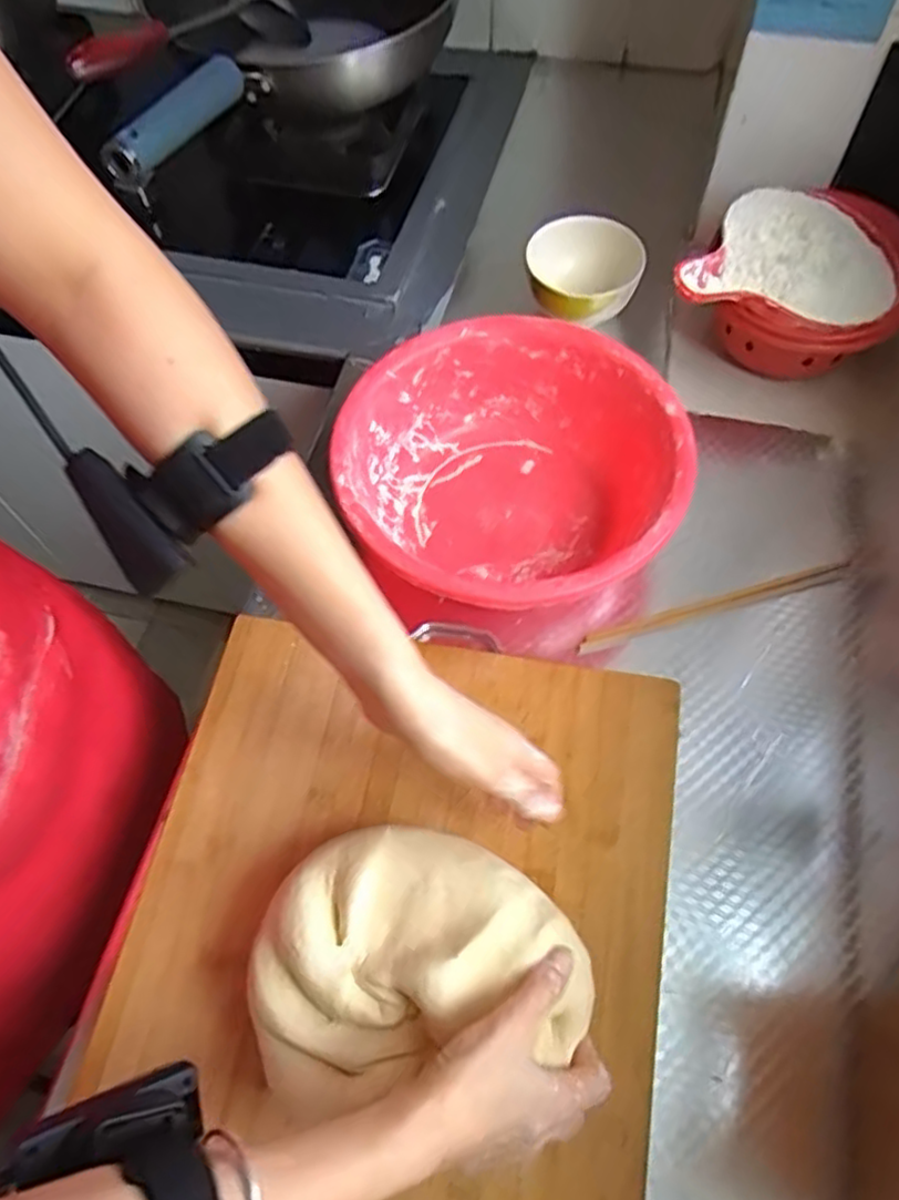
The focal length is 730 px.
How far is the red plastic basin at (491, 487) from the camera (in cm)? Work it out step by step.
Endpoints: (328, 476), (697, 476)
Actual size ~ 30.0 cm
Size in the image = 697 - 328 = 369 px
Depth = focal length * actual size / size in the image = 730 * 30.0 / 369 = 59.3 cm
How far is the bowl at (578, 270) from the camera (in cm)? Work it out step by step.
Endpoints: (524, 261), (646, 261)
Actual size ~ 11.9 cm
Size in the image = 646 - 524 = 122 px
Depth = focal length * actual size / size in the image = 730 * 11.9 / 122 = 71.2 cm
